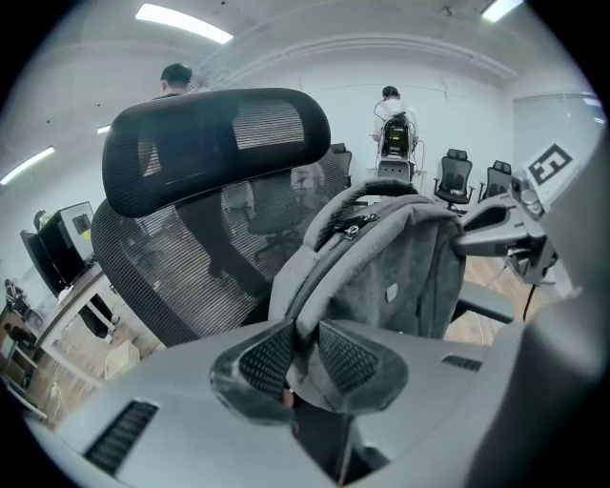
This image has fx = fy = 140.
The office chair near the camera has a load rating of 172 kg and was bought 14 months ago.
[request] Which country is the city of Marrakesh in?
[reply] Morocco
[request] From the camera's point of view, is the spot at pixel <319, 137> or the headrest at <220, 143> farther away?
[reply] the spot at pixel <319, 137>
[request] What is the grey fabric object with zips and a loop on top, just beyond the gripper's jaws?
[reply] It is a backpack.
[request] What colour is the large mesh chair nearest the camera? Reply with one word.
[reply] Black
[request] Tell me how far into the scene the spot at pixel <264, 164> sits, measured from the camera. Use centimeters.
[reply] 23.7 centimeters
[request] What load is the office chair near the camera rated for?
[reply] The chair is rated for 172 kg.
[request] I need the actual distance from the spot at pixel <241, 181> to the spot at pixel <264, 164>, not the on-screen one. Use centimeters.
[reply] 5.2 centimeters
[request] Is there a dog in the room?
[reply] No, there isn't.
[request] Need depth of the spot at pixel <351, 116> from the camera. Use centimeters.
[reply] 194.4 centimeters
